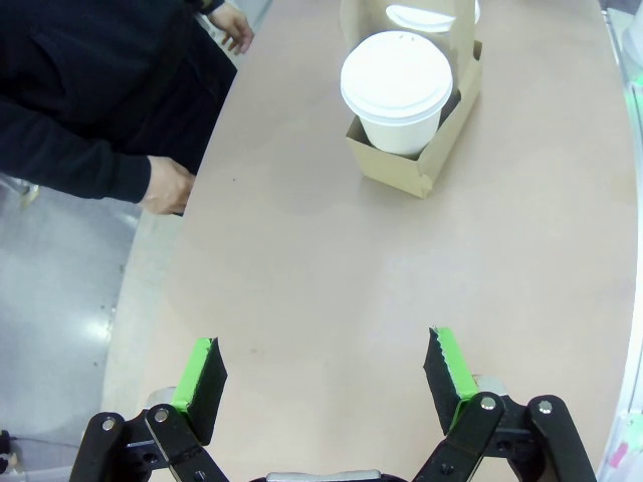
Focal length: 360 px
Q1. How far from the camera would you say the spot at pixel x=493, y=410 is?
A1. 0.084 m or so.

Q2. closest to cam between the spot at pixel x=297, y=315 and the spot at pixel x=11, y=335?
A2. The closer one is the spot at pixel x=297, y=315.

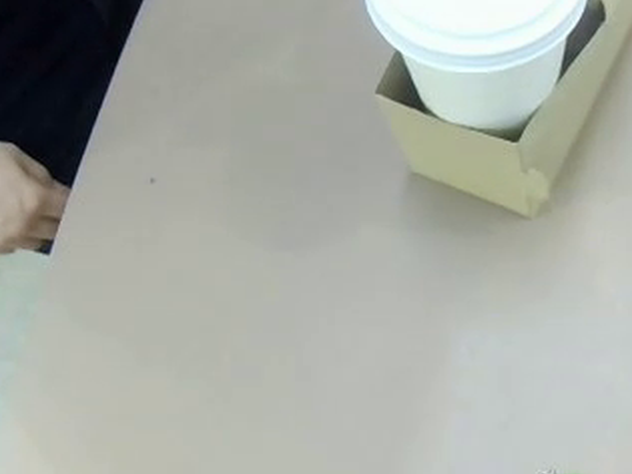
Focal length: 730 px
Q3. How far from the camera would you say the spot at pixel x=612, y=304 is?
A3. 0.377 m or so.

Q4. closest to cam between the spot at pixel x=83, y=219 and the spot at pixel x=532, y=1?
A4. The closer one is the spot at pixel x=532, y=1.

